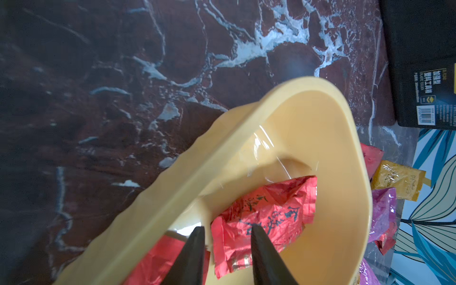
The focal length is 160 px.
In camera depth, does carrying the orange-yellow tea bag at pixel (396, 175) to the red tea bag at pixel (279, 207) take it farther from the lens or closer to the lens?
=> closer
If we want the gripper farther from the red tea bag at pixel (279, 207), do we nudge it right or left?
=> left
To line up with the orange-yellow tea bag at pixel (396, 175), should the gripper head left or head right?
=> right
